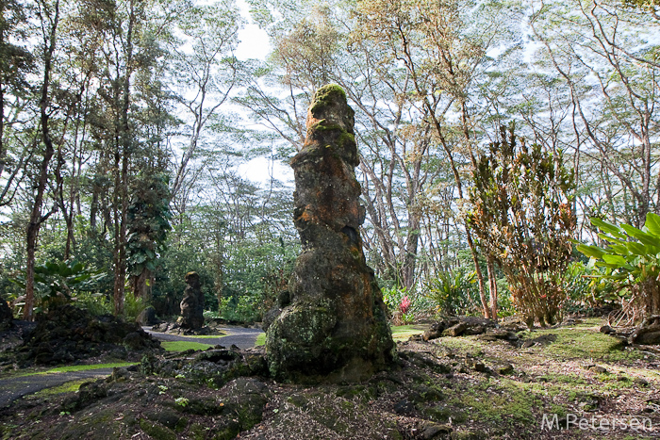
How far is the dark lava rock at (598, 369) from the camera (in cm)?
324.7
